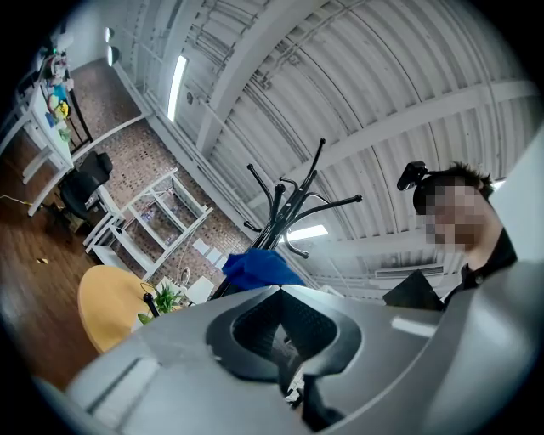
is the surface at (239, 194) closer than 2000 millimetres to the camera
No.
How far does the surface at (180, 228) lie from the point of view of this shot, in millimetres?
Close to 2200 millimetres.
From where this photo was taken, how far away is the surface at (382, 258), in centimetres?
Depth: 225.4 centimetres.
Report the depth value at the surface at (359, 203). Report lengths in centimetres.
About 181.4 centimetres from the camera.
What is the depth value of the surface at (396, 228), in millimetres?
1687 millimetres from the camera.
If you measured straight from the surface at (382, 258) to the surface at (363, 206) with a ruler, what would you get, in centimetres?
143.6 centimetres
